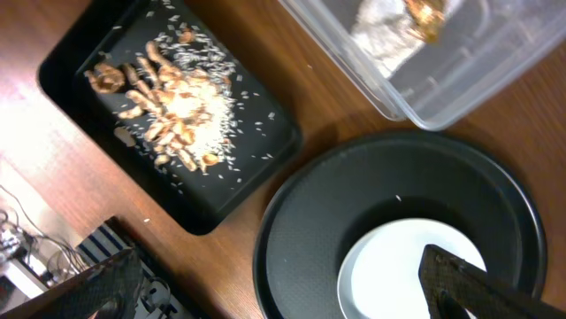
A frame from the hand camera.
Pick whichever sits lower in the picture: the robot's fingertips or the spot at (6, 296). the spot at (6, 296)
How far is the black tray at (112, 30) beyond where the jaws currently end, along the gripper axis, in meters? 0.308 meters
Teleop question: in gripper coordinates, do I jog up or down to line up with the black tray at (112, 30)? up
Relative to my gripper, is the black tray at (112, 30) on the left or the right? left
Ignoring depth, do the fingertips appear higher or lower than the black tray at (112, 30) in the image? lower
